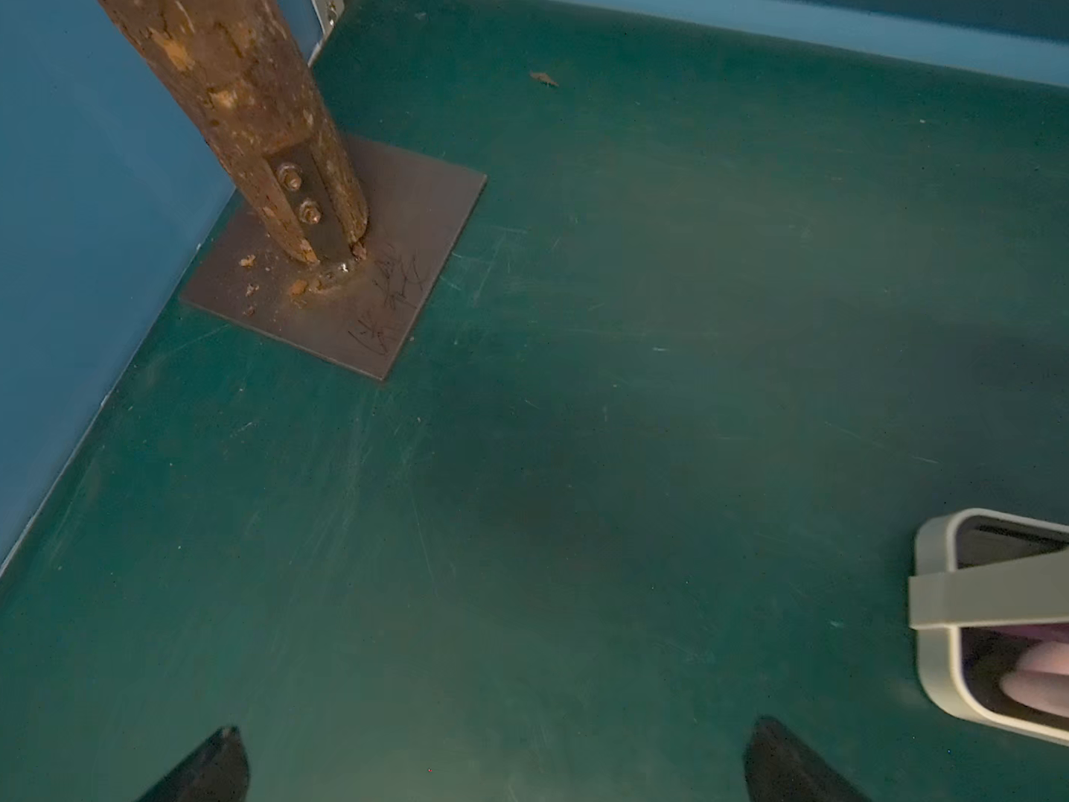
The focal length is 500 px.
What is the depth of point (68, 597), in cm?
24.8
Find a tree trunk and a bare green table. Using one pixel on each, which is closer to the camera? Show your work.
Tree trunk: at (253, 77), depth ≈ 19.3 cm
Bare green table: at (639, 396), depth ≈ 25.5 cm
Comparison: 19.3 < 25.5
Closer: tree trunk
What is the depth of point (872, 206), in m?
0.280
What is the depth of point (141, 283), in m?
0.310
